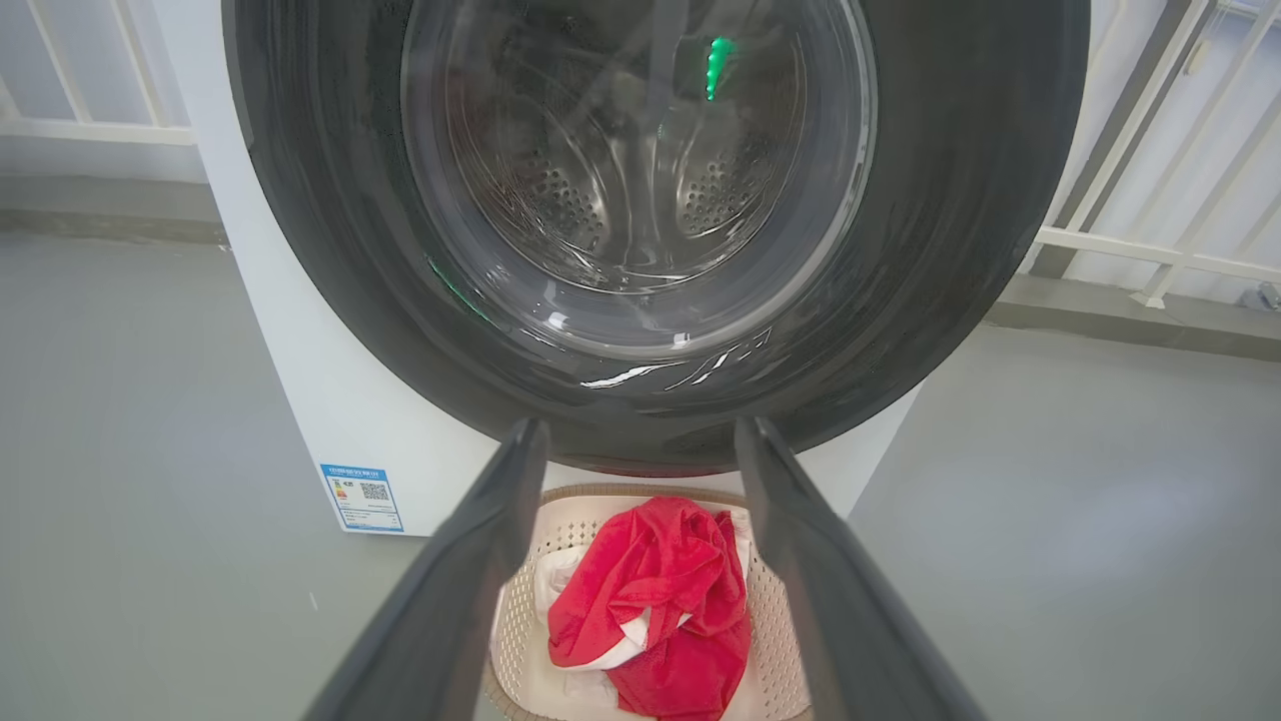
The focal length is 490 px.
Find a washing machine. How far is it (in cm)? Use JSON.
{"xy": [633, 221], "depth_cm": 41.6}
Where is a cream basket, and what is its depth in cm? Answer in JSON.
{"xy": [522, 657], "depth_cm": 46.7}
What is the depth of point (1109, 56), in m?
1.134
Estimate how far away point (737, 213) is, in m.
0.401
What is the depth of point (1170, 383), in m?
1.226
